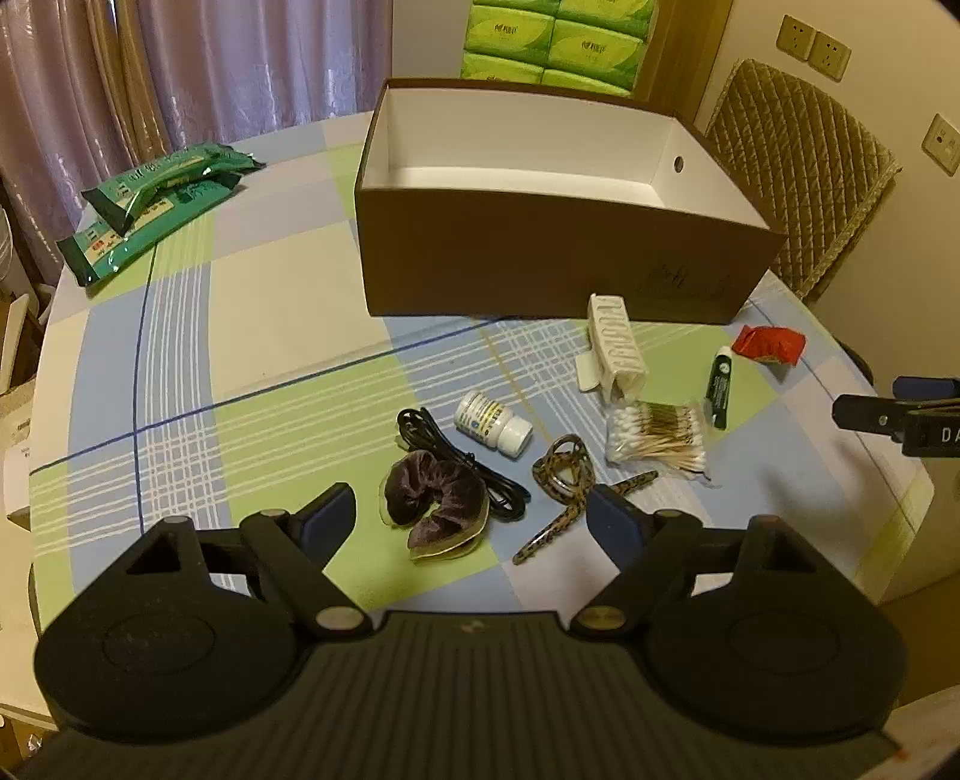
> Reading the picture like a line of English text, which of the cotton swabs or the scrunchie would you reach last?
The cotton swabs.
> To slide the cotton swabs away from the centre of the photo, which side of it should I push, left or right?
Left.
